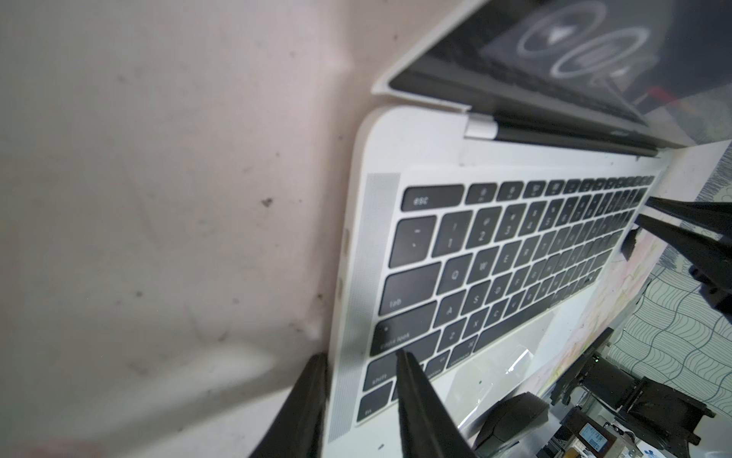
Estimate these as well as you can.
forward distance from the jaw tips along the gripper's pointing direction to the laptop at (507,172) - 2.6 cm
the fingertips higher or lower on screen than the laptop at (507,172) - lower
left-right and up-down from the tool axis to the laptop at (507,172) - 5.1 cm to the right; 6.2 cm up
